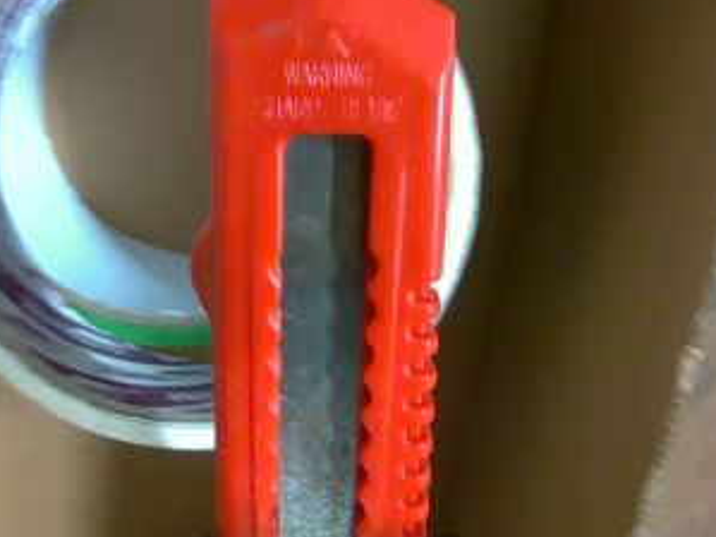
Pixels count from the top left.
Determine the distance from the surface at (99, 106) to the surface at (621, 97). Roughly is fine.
12 cm
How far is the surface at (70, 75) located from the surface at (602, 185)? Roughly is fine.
13 cm
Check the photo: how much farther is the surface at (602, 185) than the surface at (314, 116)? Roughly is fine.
8 cm
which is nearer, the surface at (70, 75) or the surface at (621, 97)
The surface at (621, 97)
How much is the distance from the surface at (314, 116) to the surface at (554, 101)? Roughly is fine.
12 cm
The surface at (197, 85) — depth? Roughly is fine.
19 cm
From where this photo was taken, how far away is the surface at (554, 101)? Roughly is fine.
18 cm
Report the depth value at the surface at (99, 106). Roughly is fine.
19 cm
